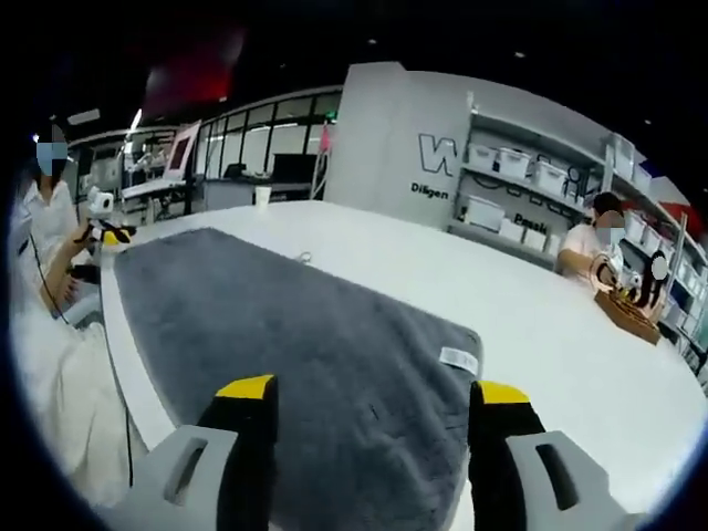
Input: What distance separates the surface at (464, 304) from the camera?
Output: Estimated at 41.3cm.
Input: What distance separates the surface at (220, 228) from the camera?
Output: Estimated at 57.9cm.
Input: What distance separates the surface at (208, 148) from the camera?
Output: Estimated at 471.4cm.
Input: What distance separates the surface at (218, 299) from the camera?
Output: Estimated at 27.8cm.
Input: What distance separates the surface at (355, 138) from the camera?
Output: Estimated at 259.9cm.
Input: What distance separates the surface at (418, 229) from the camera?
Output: Estimated at 100.3cm.
